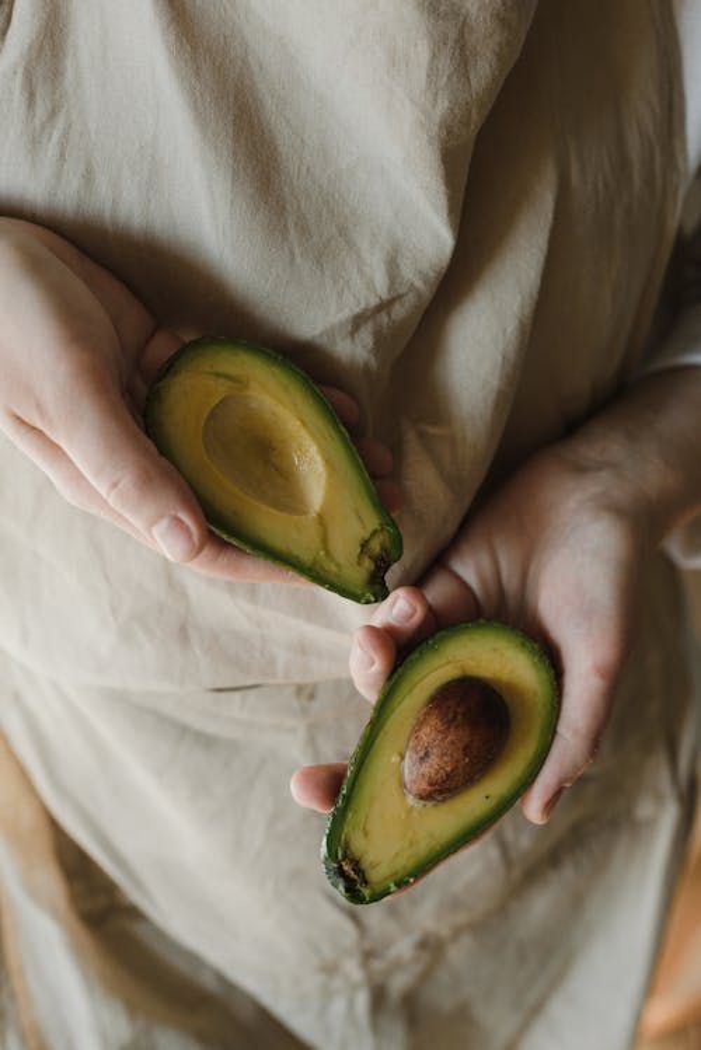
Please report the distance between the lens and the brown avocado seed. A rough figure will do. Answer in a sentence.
From the viewpoint of this photo, the brown avocado seed is 0.54 m away.
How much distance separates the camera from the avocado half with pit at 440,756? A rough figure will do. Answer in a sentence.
The image puts the avocado half with pit at 440,756 at a depth of 0.54 m.
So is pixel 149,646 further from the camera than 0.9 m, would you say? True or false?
false
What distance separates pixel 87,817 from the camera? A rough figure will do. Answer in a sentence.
Pixel 87,817 lies at roughly 0.68 m from the camera.
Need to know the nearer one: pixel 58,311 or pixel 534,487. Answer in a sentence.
The nearer to the camera, of pixel 58,311 and pixel 534,487, is pixel 58,311.
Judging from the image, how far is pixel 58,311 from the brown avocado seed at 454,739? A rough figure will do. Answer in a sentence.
The 3D distance between pixel 58,311 and the brown avocado seed at 454,739 comes to 0.19 m.
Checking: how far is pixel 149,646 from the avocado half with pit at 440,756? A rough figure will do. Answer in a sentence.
The distance from pixel 149,646 to the avocado half with pit at 440,756 is 0.12 m.
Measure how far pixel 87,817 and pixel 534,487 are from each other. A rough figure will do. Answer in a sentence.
The direct distance between pixel 87,817 and pixel 534,487 works out to 0.24 m.
